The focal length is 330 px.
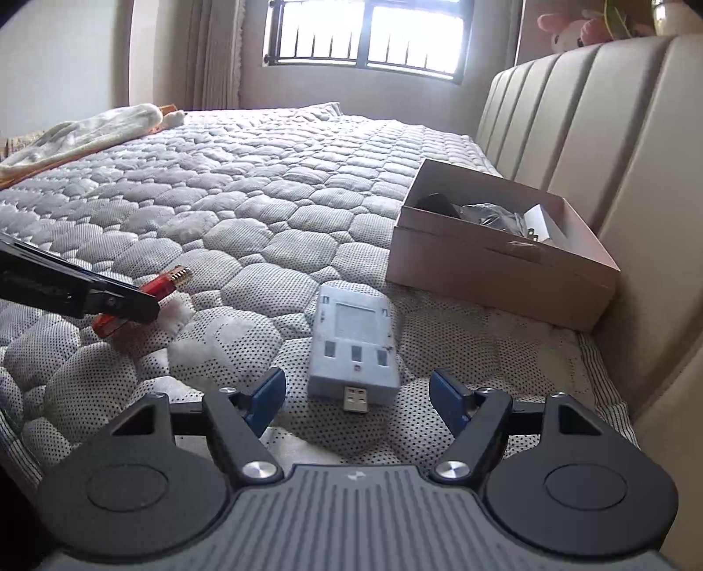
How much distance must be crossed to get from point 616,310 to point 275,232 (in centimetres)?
34.8

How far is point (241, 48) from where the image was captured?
1.821m

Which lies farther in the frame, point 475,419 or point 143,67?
point 143,67

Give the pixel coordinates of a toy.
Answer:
(570, 34)

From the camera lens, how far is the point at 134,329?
18.9cm

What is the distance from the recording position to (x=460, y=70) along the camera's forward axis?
67.96 inches

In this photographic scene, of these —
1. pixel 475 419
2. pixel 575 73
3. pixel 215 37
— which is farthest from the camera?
pixel 215 37

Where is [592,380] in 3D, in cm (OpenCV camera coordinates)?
(19.2, 6.9, 20.9)

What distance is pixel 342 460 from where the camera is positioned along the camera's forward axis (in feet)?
0.491

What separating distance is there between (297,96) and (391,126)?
4.422ft

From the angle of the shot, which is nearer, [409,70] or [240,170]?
[240,170]

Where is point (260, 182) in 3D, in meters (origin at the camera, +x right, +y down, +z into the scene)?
(-0.140, -0.166, 0.445)

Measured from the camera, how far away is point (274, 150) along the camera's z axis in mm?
629

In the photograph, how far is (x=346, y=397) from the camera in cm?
16.3

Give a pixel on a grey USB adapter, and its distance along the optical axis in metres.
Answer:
(354, 341), 0.187 metres

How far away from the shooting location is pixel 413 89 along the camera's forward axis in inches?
73.33

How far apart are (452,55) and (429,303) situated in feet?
7.364

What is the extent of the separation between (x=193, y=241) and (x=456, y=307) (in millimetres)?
266

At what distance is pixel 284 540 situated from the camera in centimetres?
3.8
